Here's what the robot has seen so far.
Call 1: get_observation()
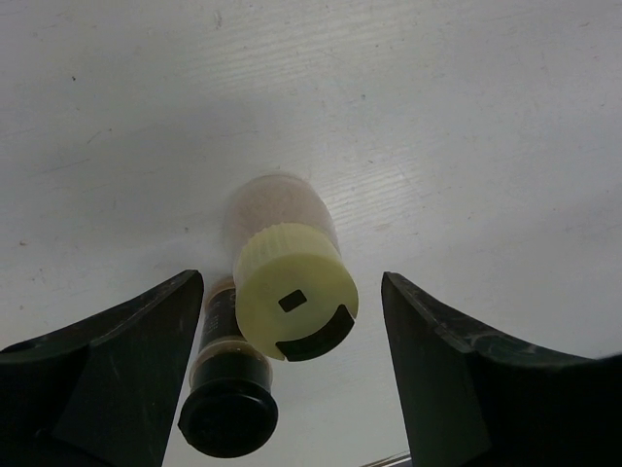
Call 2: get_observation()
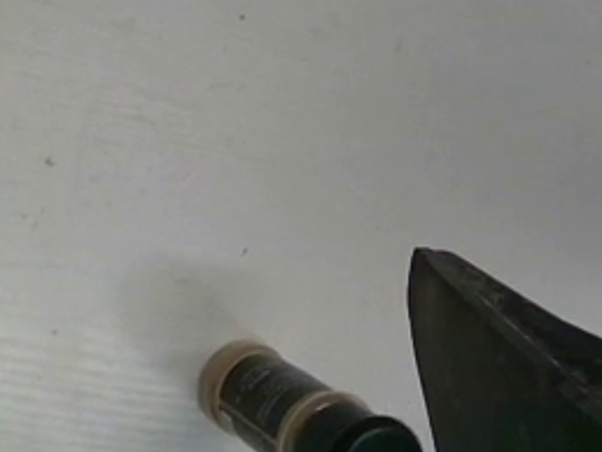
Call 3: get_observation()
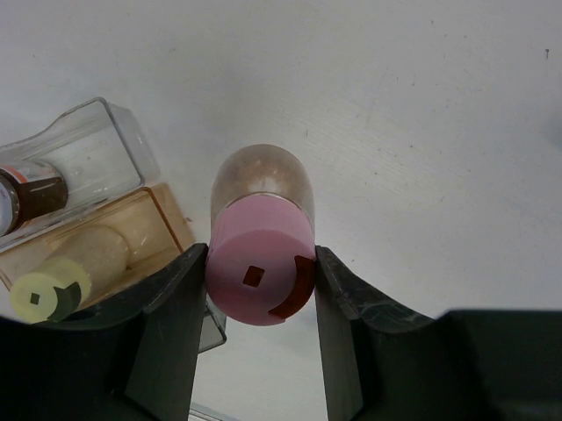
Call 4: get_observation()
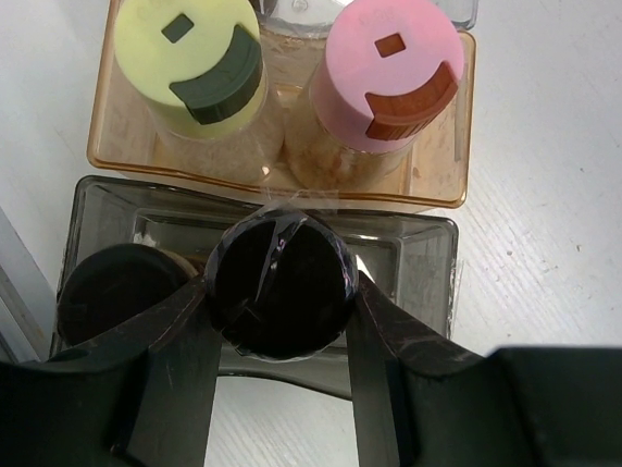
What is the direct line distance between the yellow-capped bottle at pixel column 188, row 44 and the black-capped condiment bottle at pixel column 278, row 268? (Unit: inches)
3.0 inches
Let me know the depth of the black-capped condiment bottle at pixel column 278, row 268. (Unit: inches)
4.6 inches
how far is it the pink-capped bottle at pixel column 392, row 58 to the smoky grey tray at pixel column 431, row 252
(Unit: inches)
3.8 inches
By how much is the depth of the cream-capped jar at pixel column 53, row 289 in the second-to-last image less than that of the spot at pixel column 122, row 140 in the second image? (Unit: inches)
3.9 inches
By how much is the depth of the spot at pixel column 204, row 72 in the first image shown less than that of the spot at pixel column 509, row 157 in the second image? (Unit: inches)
10.2 inches
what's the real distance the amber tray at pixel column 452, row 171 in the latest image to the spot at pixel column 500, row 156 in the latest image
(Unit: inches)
3.6 inches
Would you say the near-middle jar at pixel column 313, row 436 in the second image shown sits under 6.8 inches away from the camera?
no
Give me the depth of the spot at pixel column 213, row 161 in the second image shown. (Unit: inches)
15.1 inches
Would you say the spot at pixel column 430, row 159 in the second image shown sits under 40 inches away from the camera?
yes
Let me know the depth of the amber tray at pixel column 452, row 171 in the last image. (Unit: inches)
7.3 inches
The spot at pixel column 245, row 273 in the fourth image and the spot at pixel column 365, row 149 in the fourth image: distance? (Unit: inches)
3.0 inches
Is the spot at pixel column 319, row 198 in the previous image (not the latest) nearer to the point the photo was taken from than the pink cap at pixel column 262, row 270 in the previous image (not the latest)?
no
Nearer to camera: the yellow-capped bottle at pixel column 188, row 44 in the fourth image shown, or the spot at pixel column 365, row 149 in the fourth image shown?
the yellow-capped bottle at pixel column 188, row 44 in the fourth image shown
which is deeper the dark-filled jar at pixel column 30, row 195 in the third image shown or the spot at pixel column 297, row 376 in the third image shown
the spot at pixel column 297, row 376 in the third image shown
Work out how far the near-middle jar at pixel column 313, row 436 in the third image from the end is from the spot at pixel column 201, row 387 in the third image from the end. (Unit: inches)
3.4 inches
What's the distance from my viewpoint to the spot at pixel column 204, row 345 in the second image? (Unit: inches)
15.5 inches
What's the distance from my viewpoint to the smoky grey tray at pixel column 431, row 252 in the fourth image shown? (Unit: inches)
7.9 inches
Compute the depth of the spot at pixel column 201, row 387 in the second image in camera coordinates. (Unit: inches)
15.5 inches
